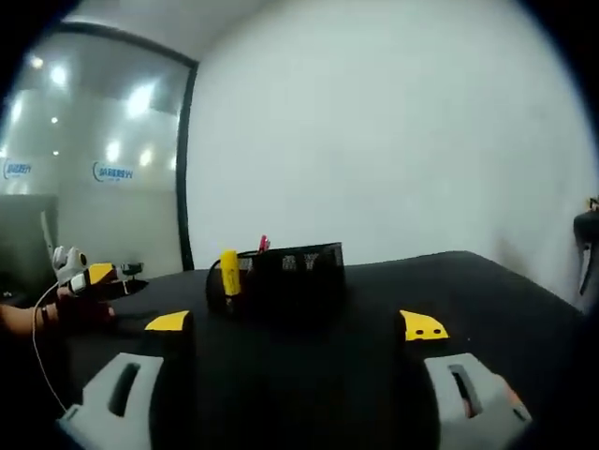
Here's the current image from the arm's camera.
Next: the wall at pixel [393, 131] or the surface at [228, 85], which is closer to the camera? The wall at pixel [393, 131]
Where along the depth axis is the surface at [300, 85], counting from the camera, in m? 0.674 meters
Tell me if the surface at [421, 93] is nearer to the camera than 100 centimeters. Yes
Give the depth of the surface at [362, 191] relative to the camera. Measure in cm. 58.9 centimeters
